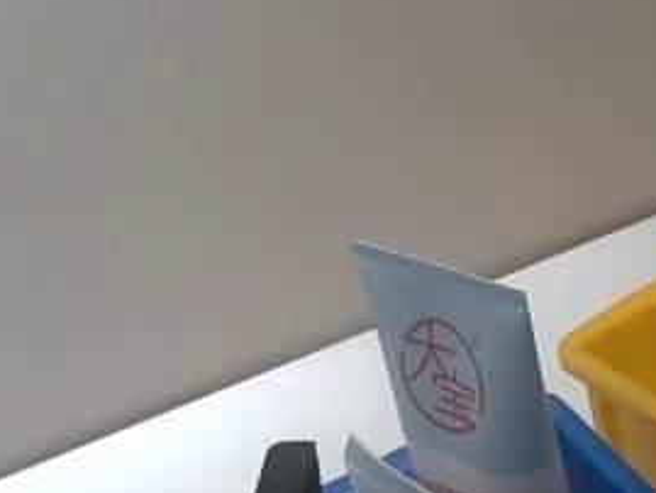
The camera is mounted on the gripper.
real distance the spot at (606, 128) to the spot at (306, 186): 206 millimeters
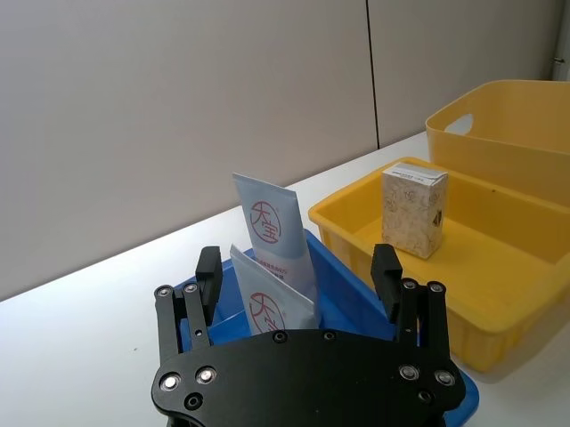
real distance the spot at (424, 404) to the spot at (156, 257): 455 millimeters
